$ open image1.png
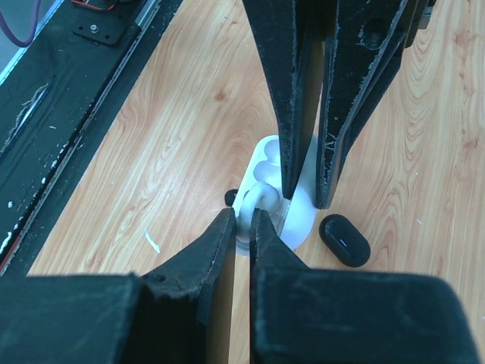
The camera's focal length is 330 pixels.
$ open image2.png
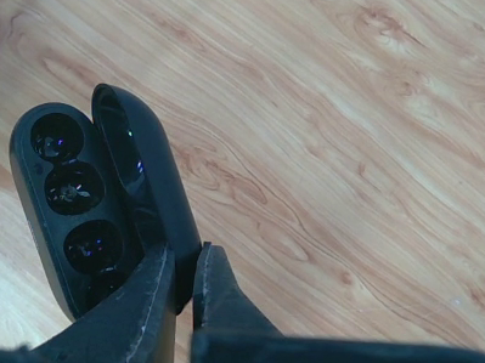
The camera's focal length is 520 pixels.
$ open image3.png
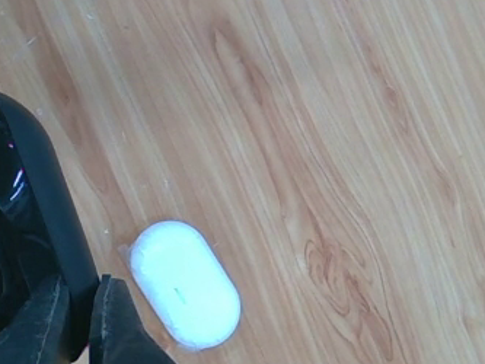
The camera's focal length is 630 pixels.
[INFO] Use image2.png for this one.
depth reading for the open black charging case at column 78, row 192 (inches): 5.5
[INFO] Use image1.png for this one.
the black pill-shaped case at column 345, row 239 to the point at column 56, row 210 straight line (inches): 13.3
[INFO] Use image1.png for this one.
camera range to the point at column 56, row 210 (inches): 15.3
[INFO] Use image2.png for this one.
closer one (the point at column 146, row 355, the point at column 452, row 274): point at column 146, row 355
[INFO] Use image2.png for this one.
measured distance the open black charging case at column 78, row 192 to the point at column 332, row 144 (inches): 11.6
